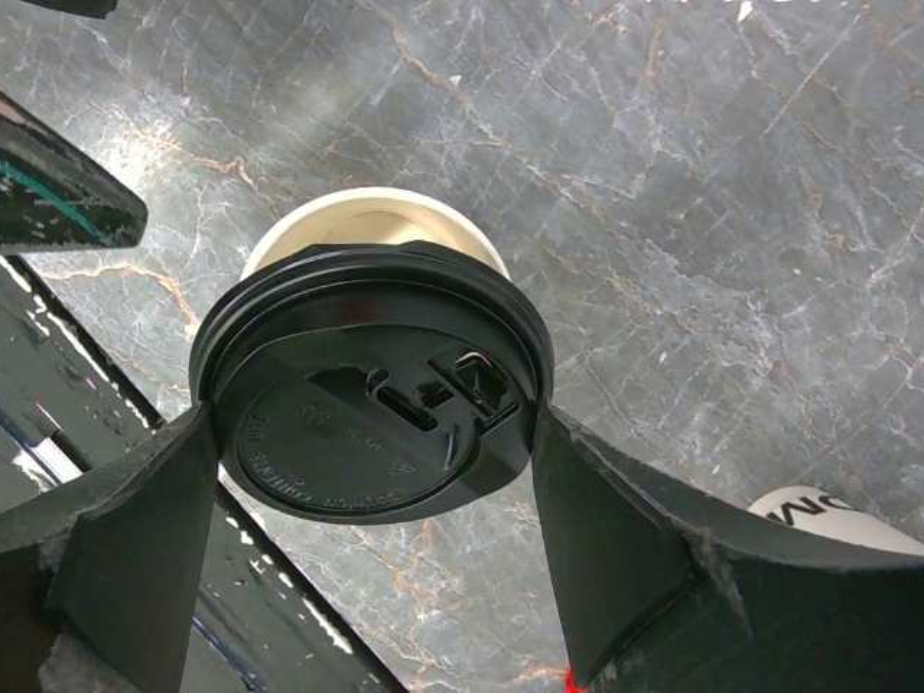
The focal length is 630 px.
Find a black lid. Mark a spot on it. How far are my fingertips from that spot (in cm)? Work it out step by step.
Where the fingertips would meet: at (377, 419), depth: about 15.0 cm
Black lid: at (371, 352), depth: about 13.0 cm
Forward = object depth - fingertip depth = 13.0 - 15.0 = -2.0 cm
Right of the fingertips: about -0.1 cm
Down from the fingertips: about -1.6 cm
Distance = sqrt(forward^2 + right^2 + down^2) = sqrt((-2.0)^2 + (-0.1)^2 + (-1.6)^2) = 2.6 cm
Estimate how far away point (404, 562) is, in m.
0.346
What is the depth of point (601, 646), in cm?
10.1
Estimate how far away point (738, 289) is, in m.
0.305
